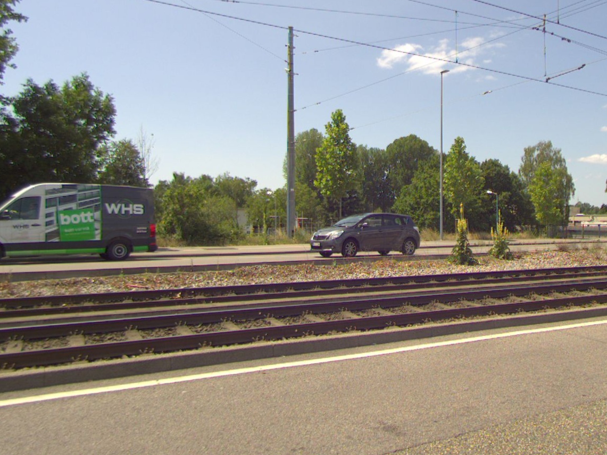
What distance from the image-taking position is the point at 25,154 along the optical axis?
80.6 feet

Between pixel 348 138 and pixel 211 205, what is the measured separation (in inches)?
406

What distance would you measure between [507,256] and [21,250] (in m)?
16.0

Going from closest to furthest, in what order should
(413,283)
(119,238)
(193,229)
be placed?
(413,283) < (119,238) < (193,229)

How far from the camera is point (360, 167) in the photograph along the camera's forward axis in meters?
34.1

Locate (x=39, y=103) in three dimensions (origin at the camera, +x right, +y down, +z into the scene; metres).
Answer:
(-10.89, -5.00, 23.29)

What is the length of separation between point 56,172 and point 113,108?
367 centimetres

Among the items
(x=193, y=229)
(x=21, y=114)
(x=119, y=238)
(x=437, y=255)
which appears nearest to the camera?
(x=437, y=255)

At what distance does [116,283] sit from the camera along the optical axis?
1155 centimetres

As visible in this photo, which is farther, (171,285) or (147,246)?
(147,246)

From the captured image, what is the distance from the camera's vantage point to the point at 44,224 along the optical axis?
1784 cm

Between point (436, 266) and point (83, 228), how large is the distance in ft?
38.2

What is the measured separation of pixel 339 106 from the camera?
34.0 metres

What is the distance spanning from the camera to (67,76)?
978 inches

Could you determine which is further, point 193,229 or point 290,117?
point 290,117

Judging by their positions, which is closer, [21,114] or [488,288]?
[488,288]

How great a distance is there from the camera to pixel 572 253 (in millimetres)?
18643

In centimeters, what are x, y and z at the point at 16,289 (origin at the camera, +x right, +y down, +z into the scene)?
(-540, 112, 1079)

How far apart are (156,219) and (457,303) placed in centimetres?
1303

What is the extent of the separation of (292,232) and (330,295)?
69.1 ft

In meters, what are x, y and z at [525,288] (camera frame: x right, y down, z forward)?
(4.83, 1.27, 10.92)

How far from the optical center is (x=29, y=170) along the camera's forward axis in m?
24.4

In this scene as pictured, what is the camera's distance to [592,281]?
465 inches
